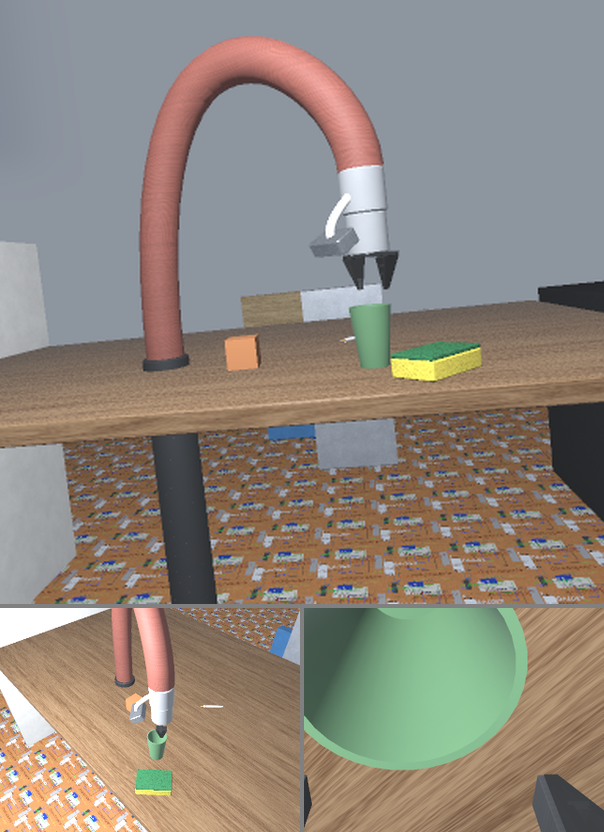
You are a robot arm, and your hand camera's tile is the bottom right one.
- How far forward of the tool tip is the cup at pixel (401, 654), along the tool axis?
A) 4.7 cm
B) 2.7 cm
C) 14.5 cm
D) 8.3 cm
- D
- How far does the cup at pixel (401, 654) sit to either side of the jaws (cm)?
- left: 0.9 cm
